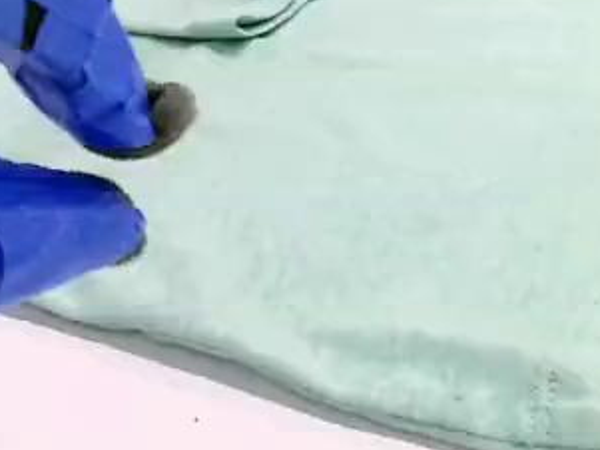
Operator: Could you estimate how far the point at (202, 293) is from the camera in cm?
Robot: 26.4
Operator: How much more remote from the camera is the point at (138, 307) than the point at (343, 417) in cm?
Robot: 3.6
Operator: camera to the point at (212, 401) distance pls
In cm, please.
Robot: 23.5
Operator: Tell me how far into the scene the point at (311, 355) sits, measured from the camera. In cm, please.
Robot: 24.1
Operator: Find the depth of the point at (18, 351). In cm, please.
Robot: 26.0
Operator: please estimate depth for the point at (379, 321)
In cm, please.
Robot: 24.8
